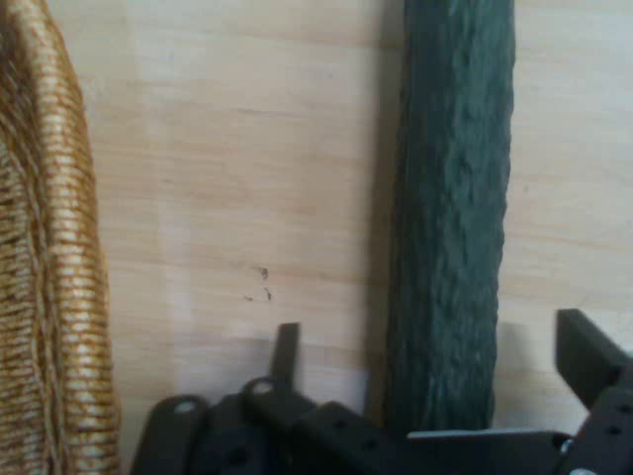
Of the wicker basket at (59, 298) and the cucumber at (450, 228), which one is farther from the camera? The cucumber.
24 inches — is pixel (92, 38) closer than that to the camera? Yes.
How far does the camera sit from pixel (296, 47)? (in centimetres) 25.3 centimetres.
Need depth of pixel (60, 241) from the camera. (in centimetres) 14.6 centimetres.
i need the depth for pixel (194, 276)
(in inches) 9.1 inches.
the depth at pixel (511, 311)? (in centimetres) 22.5 centimetres.
